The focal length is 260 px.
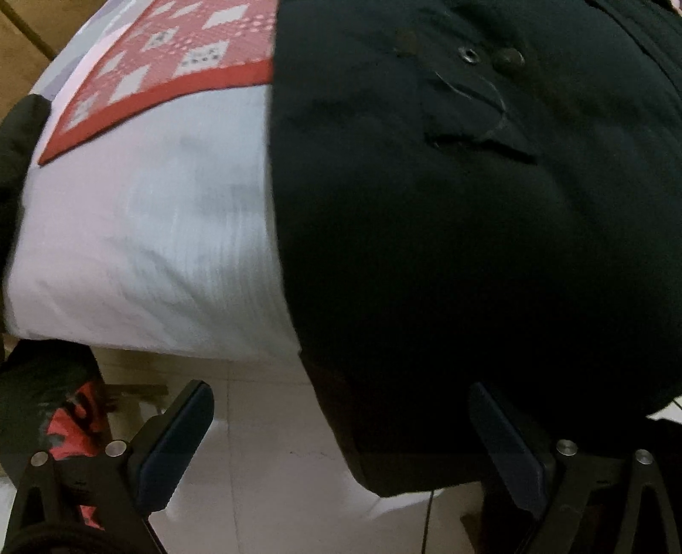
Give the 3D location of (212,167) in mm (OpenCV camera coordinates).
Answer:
(-60, -54, 109)

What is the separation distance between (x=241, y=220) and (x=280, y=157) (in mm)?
34

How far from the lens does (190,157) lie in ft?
0.36

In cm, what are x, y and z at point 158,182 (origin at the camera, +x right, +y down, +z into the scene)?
(-9.1, -5.1, 10.8)

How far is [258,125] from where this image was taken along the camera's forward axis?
0.11 meters

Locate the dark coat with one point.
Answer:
(469, 235)

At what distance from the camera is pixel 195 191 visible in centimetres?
11.0

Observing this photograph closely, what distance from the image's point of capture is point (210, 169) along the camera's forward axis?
0.11 meters

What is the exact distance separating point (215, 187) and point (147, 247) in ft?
0.15

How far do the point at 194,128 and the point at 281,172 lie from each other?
5.8cm

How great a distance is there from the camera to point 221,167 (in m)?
0.11

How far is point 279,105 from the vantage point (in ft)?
0.36

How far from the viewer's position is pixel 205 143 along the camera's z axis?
109mm

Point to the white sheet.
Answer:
(149, 256)

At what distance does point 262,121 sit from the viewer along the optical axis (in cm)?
11.0
